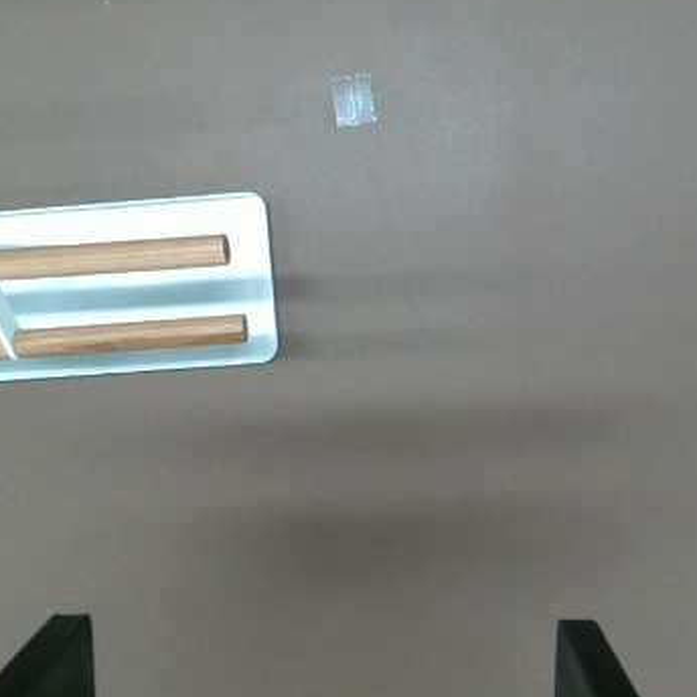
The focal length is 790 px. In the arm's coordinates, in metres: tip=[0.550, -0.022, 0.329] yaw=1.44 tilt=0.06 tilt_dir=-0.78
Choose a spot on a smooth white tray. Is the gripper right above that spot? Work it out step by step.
Smooth white tray: pixel (238, 288)
Going straight down, the gripper lands at: (379, 365)
Offset right in the image ≈ -0.086 m
Offset up in the image ≈ 0.050 m
Image right, in the arm's axes = (cos(yaw), sin(yaw)) = (cos(1.44), sin(1.44)) = (0.130, 0.991)
Image up, in the arm's axes = (-sin(yaw), cos(yaw)) = (-0.991, 0.130)
Move = offset right × image right + offset up × image up = -0.086 × (0.130, 0.991) + 0.050 × (-0.991, 0.130) = (-0.061, -0.079) m
Goal = tip + move = (0.550, -0.022) + (-0.061, -0.079) = (0.489, -0.101) m
Length of the move = √((-0.061)² + (-0.079)²) = 0.100 m
Lined up (within 0.02 m)? 0.100 ≥ 0.02, so no
